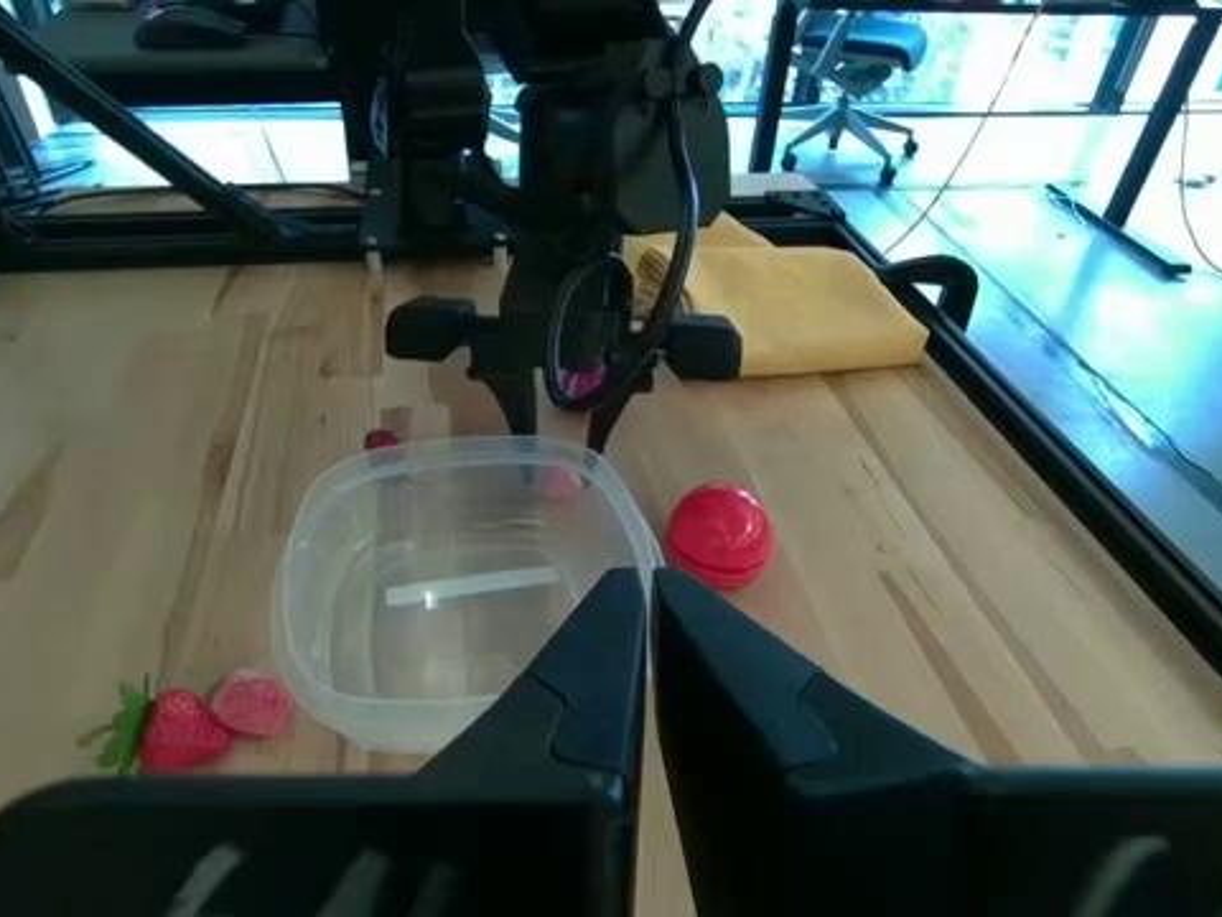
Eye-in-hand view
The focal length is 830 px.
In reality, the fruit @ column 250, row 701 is 3.5 centimetres wide.
